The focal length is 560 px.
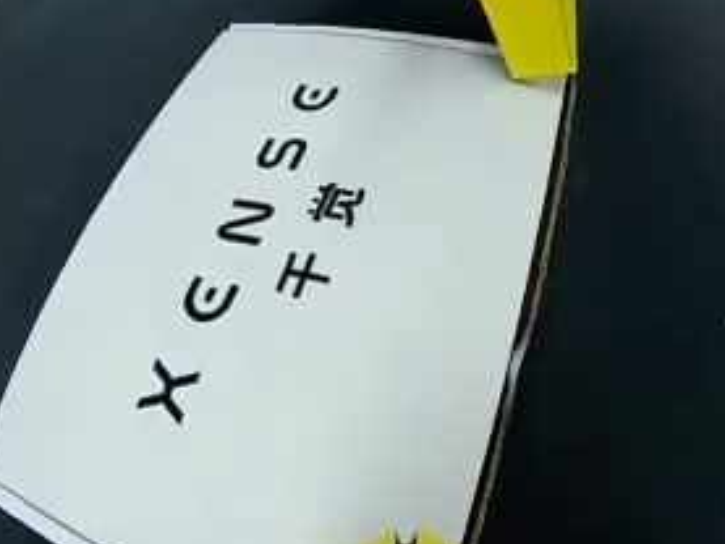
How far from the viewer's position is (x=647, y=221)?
0.183m

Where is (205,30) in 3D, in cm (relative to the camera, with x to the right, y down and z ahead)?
(-9.0, -13.9, 28.6)

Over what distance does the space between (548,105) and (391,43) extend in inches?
2.35

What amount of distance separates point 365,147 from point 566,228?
3.10 inches

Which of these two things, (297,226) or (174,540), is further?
(297,226)

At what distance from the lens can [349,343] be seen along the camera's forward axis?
0.424ft

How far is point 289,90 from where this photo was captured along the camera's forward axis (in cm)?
17.7

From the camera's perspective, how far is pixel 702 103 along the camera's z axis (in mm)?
212

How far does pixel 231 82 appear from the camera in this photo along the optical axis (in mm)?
186

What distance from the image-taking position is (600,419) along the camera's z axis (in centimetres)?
15.0

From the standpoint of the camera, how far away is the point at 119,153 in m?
0.243

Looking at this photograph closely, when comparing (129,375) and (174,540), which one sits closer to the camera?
(174,540)

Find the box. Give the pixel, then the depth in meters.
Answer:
(286,312), 0.136 meters

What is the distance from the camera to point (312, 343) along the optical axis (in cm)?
13.1

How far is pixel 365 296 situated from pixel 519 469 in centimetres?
6.8

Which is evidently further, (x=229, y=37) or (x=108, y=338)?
(x=229, y=37)

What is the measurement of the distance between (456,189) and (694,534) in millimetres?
123

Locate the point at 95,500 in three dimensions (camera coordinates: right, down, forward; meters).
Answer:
(-0.068, 0.055, 0.118)
